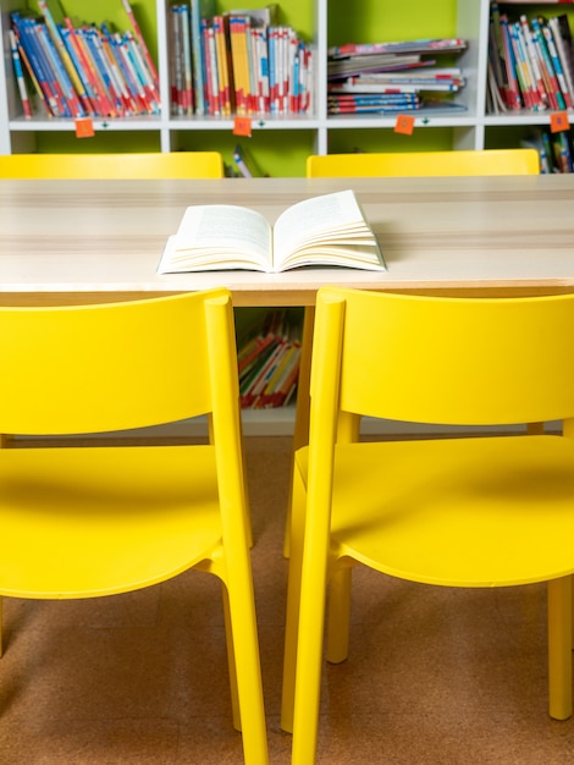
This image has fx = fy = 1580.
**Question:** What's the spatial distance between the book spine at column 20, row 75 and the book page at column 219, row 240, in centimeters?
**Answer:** 164.1 centimeters

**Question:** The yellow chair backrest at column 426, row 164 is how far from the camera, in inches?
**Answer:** 123.4 inches

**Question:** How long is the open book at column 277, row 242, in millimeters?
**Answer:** 302 millimeters

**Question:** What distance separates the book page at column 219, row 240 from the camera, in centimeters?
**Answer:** 229.0 centimeters

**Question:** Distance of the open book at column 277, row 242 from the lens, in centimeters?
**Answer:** 234.3 centimeters

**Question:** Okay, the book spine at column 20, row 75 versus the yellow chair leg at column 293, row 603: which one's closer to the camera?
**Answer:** The yellow chair leg

